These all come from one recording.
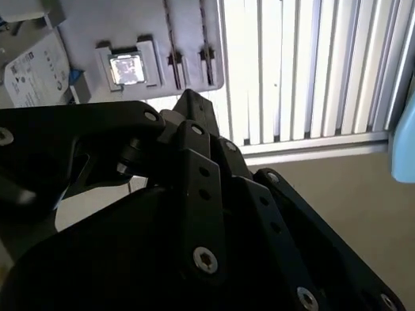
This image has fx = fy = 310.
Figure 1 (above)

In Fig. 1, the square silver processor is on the left.
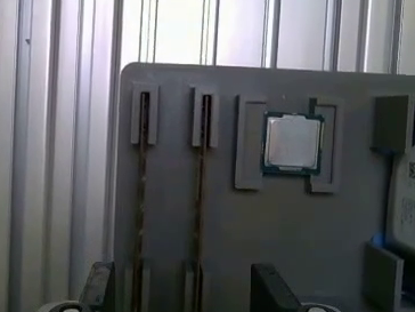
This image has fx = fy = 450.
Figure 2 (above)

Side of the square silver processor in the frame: right.
